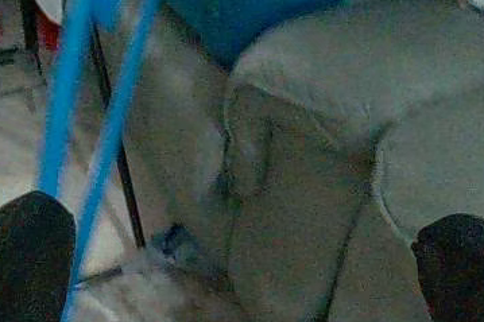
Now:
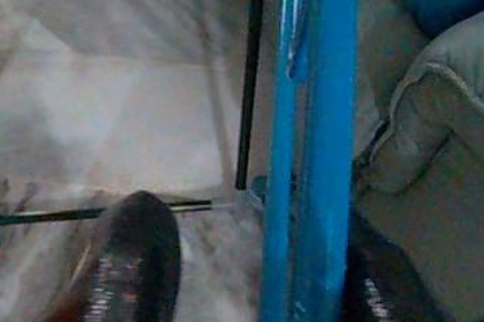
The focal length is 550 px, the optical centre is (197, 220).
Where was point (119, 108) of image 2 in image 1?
hidden
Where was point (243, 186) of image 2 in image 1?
[143, 246]
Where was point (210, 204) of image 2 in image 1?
[120, 271]
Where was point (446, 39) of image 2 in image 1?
[240, 62]
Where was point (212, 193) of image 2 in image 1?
[118, 261]
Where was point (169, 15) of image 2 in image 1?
[35, 133]
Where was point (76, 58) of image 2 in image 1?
out of view
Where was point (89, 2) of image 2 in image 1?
out of view
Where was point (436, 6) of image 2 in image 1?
[229, 47]
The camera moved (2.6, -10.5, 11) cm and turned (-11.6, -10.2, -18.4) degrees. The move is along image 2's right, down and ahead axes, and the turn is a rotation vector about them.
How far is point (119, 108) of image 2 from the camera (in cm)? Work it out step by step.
Match in image 1: hidden, so can't triangulate
Depth by eye ≈ 99.4 cm
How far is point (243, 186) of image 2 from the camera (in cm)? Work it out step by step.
Match in image 1: (143, 246)
Lens distortion: small
Corrected for the turn = (143, 246) rotated by (11.6, 10.2, 18.4) degrees = (252, 133)
Parallax in y = 133 - 186 = -53 px
Pixels from centre = 133 - 220 = -87 px
Depth = (focal length * move down - pixels from centre * move ahead) / parallax = (550 * (-10.5) - (-87) * 11) / (-53) = (-5775 - (-957)) / (-53) = -4818 / (-53) = 90.9 cm
